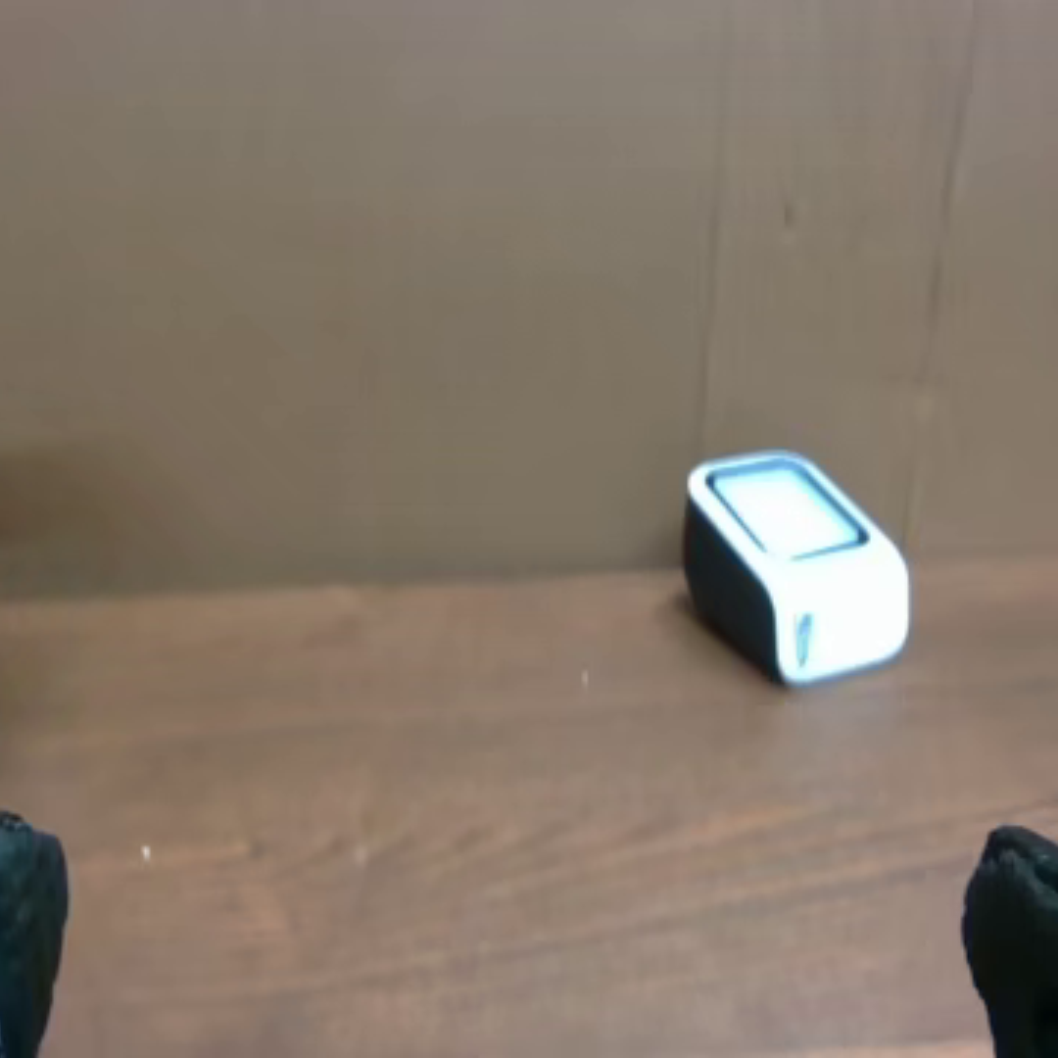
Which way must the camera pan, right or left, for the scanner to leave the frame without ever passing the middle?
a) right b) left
b) left
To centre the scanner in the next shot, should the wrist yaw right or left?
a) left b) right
b) right
